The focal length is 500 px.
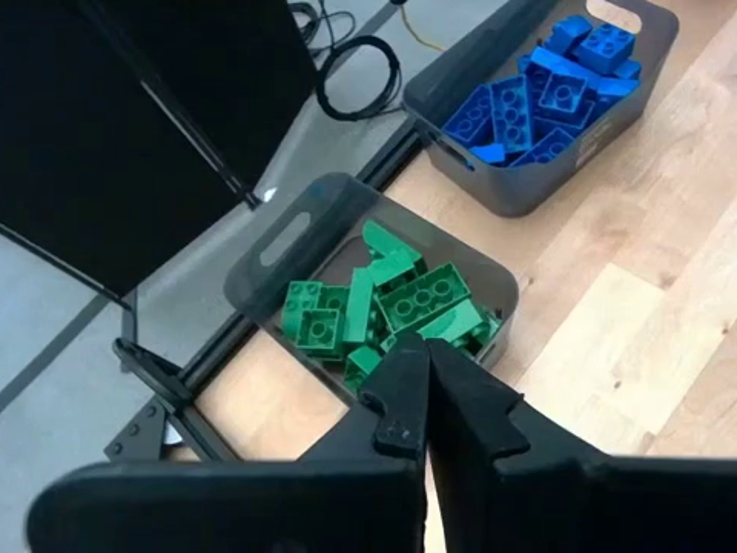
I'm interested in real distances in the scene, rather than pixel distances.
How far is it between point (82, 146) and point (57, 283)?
2.549ft

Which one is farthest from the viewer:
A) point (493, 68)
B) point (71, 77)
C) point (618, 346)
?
point (71, 77)

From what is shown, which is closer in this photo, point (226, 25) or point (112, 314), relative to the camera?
point (226, 25)

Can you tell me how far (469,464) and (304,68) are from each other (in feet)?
6.024

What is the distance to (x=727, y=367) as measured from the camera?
0.337m

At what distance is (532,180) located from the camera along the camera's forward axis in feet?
1.287

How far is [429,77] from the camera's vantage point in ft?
1.440

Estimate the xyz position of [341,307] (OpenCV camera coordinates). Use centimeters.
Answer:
(-2.2, 2.6, 40.9)

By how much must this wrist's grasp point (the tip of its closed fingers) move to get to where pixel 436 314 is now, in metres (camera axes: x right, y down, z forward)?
(0.036, 0.006, 0.241)

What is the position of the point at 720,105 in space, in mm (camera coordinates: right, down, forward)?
(309, -150, 428)

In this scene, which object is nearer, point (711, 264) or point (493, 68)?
point (711, 264)

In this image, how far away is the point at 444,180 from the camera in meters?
0.474

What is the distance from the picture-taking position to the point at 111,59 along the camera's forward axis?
3.786ft

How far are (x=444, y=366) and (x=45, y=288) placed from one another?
6.897 ft

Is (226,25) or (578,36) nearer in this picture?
(578,36)

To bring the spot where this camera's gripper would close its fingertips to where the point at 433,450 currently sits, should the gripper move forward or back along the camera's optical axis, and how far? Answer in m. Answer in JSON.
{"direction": "back", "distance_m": 0.020}

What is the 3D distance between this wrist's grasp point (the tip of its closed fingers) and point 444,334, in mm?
232

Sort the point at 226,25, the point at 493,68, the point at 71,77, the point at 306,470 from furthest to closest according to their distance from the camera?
1. the point at 226,25
2. the point at 71,77
3. the point at 493,68
4. the point at 306,470

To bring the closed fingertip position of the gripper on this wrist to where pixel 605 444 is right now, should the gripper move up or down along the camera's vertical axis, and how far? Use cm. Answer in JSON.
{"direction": "down", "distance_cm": 9.6}

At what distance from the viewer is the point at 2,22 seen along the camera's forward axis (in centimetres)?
99.8

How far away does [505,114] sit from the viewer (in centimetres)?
43.9

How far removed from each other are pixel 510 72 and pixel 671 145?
0.544 feet

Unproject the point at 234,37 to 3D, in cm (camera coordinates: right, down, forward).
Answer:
(-38.1, -67.8, 142.1)

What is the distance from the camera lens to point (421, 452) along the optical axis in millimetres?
61

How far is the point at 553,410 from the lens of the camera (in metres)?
0.358

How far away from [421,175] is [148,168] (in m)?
1.145

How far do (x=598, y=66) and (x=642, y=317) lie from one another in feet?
0.732
